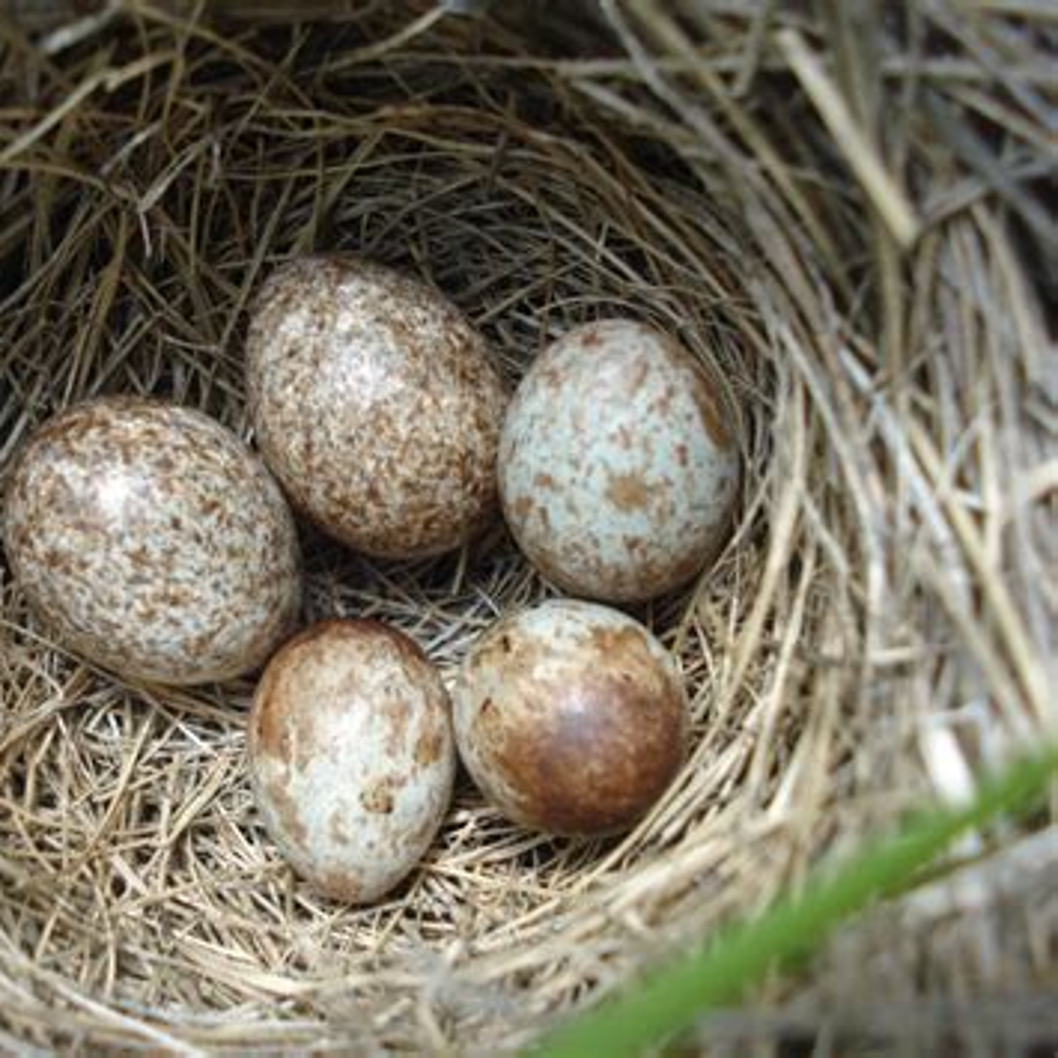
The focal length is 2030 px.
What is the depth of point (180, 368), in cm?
14.4
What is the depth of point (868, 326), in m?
0.12
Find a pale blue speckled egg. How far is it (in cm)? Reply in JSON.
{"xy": [618, 463], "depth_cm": 12.6}
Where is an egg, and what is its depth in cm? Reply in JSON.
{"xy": [374, 406], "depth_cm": 13.1}
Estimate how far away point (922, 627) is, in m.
0.11
